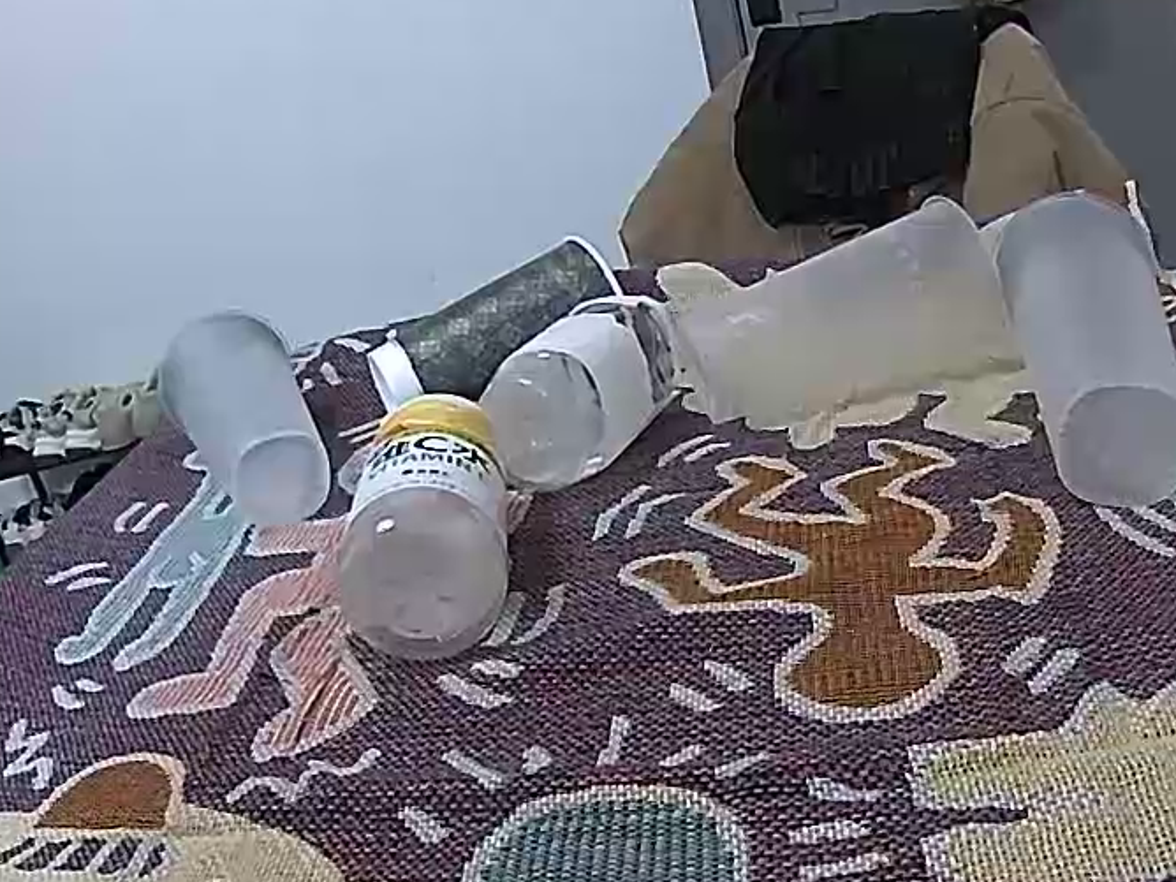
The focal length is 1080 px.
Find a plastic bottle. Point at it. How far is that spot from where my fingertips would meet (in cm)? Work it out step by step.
Where the fingertips would meet: pixel (700, 874), depth ≈ 12.9 cm
Plastic bottle: pixel (423, 550), depth ≈ 37.4 cm
Ahead = object depth − fingertip depth = 37.4 − 12.9 = 24.5 cm
Right of the fingertips ≈ -9.6 cm
Down from the fingertips ≈ -4.6 cm
Straight-line distance = √(ahead² + right² + down²) = √(24.5² + (-9.6)² + (-4.6)²) = 26.7 cm
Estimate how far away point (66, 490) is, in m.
2.012
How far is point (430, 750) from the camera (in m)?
0.346
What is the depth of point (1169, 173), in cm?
176.0
